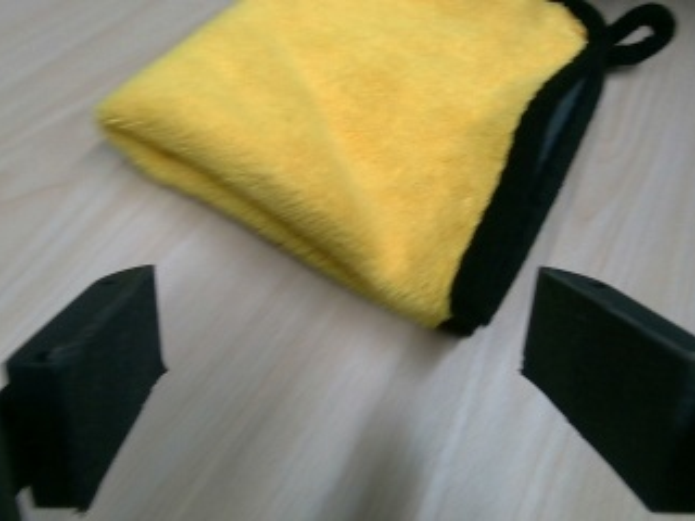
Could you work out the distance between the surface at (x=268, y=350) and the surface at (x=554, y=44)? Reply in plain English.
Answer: The surface at (x=554, y=44) lies at a distance from the surface at (x=268, y=350) of about 20.4 cm.
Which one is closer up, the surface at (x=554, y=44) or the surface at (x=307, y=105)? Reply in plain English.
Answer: Of the surface at (x=307, y=105) and the surface at (x=554, y=44), the one nearer the lens is the surface at (x=307, y=105).
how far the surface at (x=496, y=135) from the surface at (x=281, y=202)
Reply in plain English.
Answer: The straight-line distance between the surface at (x=496, y=135) and the surface at (x=281, y=202) is 9.7 cm.
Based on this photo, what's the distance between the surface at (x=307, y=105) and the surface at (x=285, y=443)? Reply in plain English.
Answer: The distance separating the surface at (x=307, y=105) and the surface at (x=285, y=443) is roughly 12.3 cm.
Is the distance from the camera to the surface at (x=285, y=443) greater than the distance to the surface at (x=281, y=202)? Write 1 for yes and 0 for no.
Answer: 0
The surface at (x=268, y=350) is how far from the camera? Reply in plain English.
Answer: Along the camera's viewing axis, the surface at (x=268, y=350) is 14.4 cm out.
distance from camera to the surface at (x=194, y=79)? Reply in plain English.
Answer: The camera is separated from the surface at (x=194, y=79) by 17.5 cm.
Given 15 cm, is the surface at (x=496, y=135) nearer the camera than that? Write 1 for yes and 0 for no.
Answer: 0
